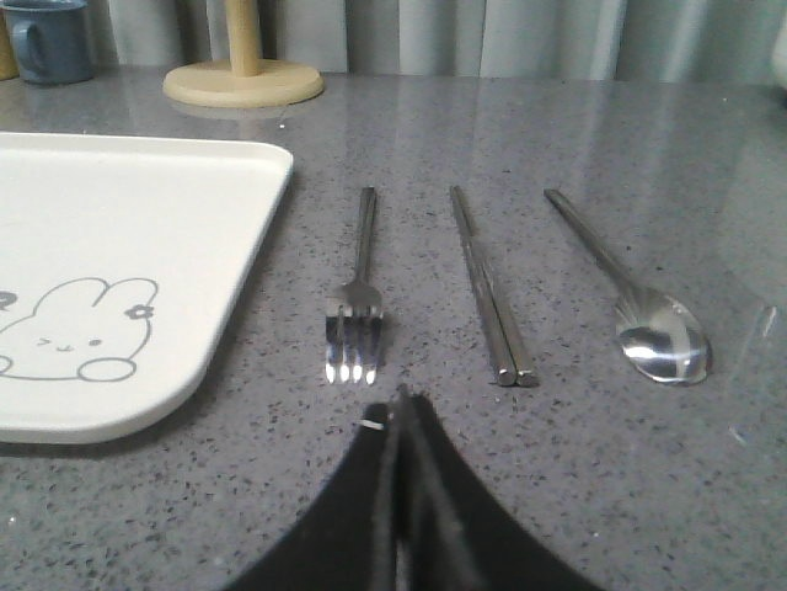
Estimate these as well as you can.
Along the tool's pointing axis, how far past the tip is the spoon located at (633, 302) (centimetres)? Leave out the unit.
15.9
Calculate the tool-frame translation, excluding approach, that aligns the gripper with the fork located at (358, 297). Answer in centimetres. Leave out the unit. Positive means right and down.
[-1.8, 2.7]
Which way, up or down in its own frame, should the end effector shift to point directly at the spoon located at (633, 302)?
down
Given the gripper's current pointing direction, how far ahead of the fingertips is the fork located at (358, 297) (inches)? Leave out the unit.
5.6
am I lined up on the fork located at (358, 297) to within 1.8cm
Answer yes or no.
no
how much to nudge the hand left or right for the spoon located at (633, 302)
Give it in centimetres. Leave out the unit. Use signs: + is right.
10.7
